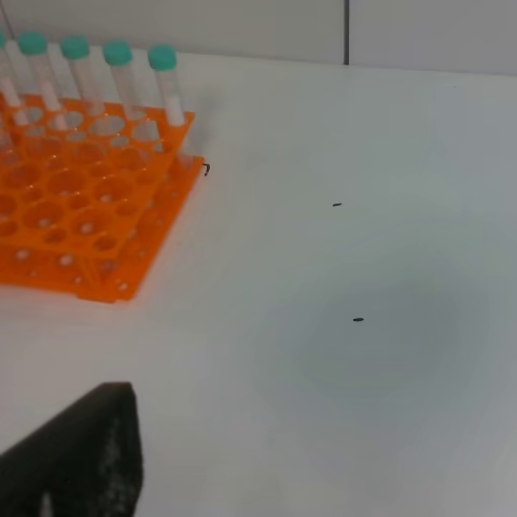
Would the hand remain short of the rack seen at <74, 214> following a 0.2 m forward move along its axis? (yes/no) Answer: yes
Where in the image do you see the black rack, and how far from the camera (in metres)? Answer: not visible
